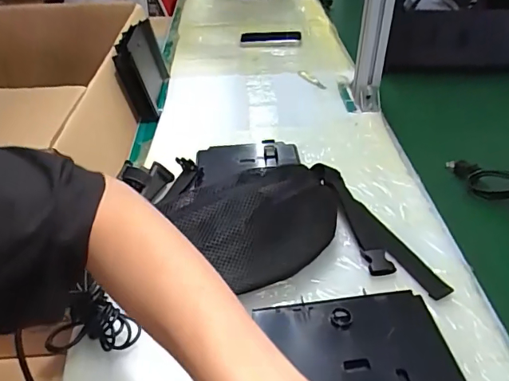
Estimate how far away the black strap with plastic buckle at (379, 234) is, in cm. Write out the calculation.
Endpoints: (310, 168), (438, 299)
Physical span ≈ 22.3 cm
Span in pixels = √((438 − 310)² + (299 − 168)²) = 183 px
Focal length ≈ 460 px
Depth = focal length × physical span / span in pixels = 460 × 22.3 / 183 = 56.1 cm
